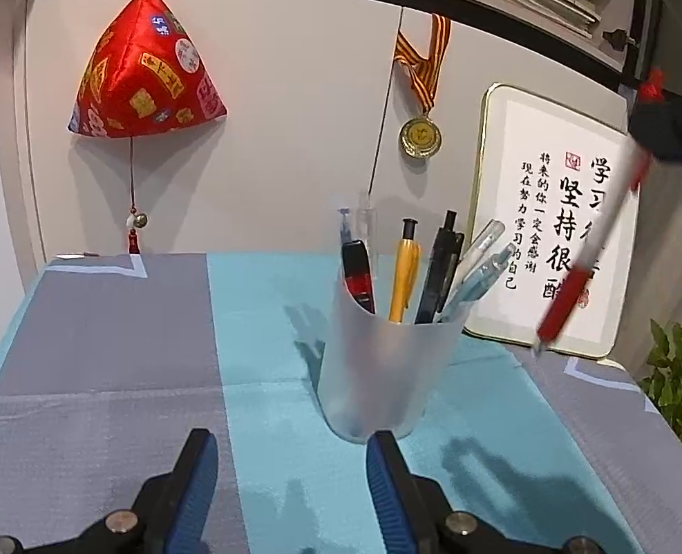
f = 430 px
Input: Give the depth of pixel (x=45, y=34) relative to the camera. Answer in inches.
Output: approximately 15.7in
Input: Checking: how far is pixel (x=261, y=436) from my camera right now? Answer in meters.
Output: approximately 0.239m
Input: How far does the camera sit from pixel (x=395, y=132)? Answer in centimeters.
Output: approximately 61.9cm
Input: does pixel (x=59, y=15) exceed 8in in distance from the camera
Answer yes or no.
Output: yes
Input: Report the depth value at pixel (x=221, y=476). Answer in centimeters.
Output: approximately 20.8cm
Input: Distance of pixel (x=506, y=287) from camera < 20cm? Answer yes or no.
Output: no
